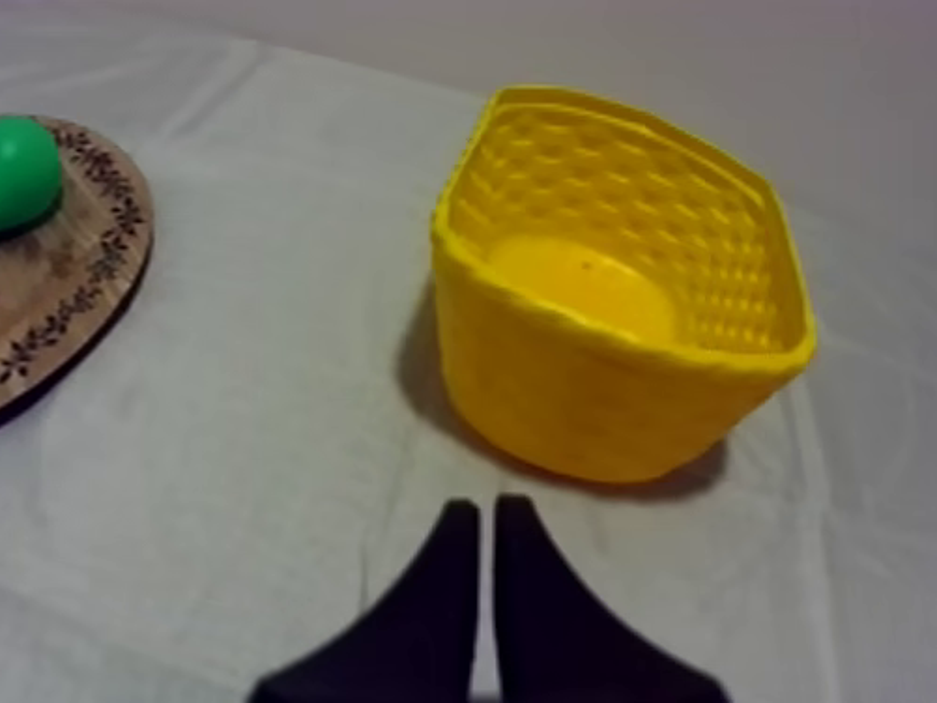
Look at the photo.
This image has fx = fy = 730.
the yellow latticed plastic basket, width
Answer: Approximately 0.163 m
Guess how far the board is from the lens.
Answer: Approximately 0.330 m
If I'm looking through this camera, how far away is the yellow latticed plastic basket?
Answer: Approximately 0.459 m
